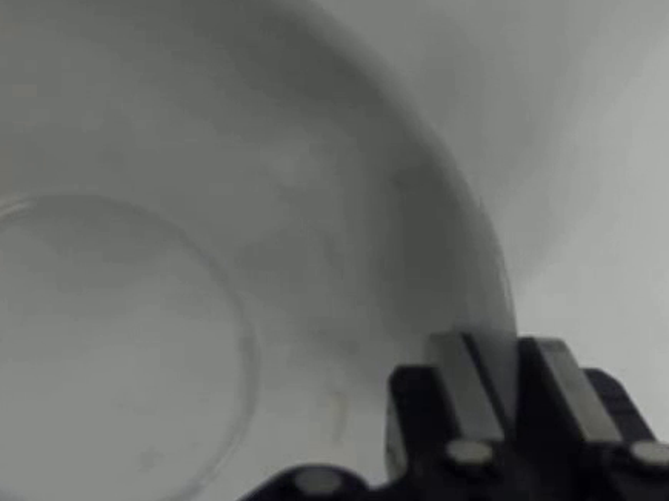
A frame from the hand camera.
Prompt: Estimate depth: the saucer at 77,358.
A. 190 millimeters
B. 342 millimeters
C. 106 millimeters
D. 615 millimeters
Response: A. 190 millimeters

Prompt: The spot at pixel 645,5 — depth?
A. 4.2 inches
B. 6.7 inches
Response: B. 6.7 inches

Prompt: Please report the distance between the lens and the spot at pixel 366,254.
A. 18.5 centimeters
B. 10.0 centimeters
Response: A. 18.5 centimeters

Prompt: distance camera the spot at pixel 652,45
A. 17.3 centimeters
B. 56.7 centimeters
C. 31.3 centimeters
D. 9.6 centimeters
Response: A. 17.3 centimeters

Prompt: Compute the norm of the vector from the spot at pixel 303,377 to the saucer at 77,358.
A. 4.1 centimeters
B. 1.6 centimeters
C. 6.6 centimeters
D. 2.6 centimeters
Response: A. 4.1 centimeters

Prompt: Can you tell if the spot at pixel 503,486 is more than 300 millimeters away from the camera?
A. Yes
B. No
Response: B. No

